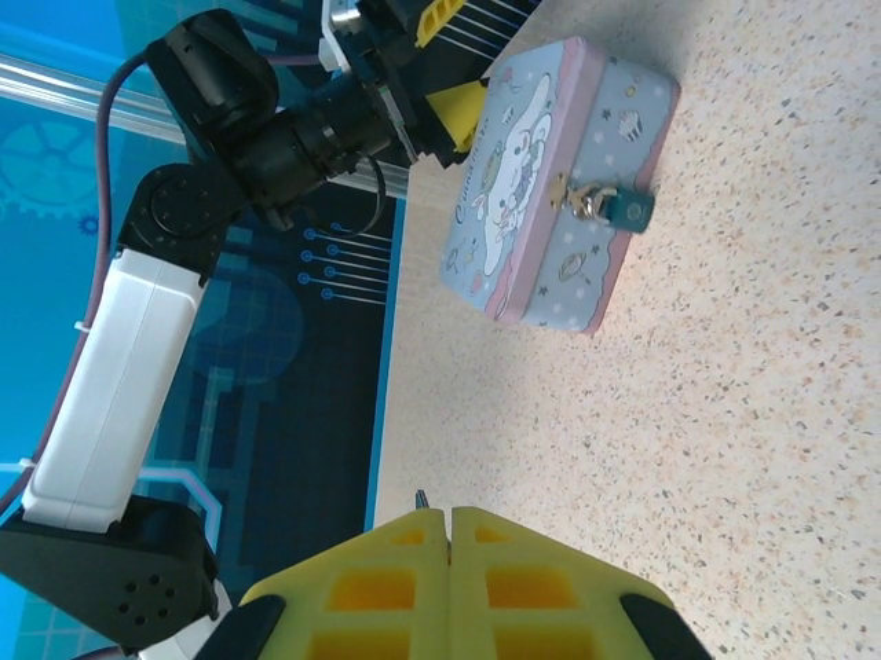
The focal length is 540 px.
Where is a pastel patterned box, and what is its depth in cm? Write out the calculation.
Pixel: (555, 200)
Opposite edges: (524, 321), (597, 47)
Span in the image = sqrt((597 - 524)**2 + (321 - 47)**2) = 284 px
True span ~ 16.4 cm
Distance from the camera = focal length * true span / span in the image = 540 * 16.4 / 284 = 31.2 cm
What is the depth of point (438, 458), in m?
0.577
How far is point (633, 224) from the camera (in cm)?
33.2
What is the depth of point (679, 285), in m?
0.306
